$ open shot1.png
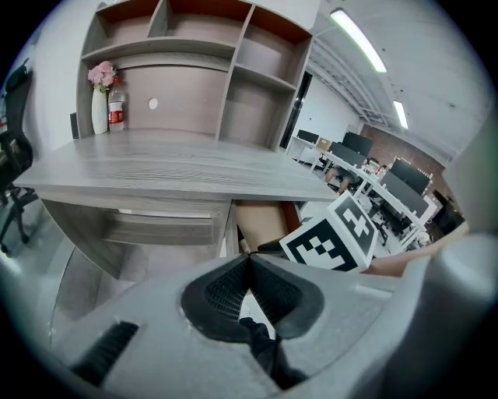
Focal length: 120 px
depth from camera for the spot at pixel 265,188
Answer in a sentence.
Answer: That's 20.5 centimeters.
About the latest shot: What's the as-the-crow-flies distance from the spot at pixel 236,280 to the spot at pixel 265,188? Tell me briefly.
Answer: ~15.3 centimeters
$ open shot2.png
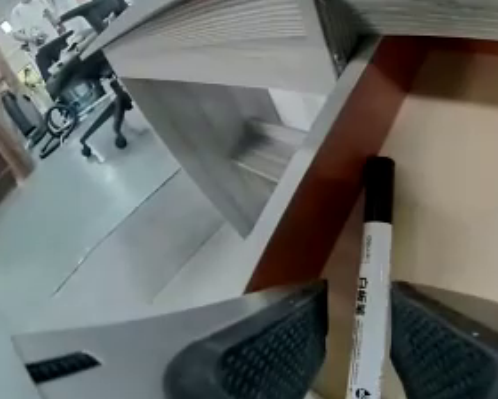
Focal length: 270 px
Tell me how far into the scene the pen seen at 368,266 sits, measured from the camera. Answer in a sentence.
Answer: It's roughly 12.3 centimeters from the lens.
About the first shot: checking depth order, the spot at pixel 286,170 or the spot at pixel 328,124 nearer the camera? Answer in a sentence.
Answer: The spot at pixel 286,170 is closer to the camera.
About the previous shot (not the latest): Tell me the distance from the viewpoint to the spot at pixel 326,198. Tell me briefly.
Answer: Close to 25.5 centimeters.
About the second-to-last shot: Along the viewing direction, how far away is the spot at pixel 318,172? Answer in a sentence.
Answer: I'd say 325.7 centimeters.
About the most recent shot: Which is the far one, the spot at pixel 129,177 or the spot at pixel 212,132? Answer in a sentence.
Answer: It would be the spot at pixel 129,177.
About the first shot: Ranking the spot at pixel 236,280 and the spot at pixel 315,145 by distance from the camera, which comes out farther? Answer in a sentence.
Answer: The farther one is the spot at pixel 315,145.
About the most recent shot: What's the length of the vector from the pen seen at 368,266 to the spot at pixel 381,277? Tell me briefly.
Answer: About 0.8 centimeters, straight-line.
